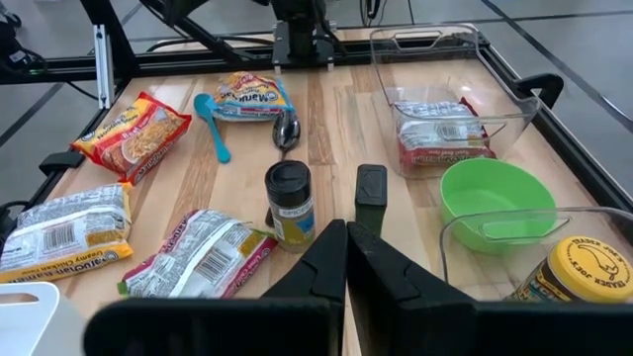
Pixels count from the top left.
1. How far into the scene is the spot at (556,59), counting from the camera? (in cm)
approximately 243.2 centimeters
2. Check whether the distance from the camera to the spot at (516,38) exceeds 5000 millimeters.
no
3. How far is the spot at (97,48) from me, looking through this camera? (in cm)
approximately 59.2 centimeters
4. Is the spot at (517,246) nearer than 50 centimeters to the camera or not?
yes
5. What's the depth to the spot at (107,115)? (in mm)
approximately 579 millimeters
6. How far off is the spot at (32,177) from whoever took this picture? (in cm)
approximately 175.1 centimeters
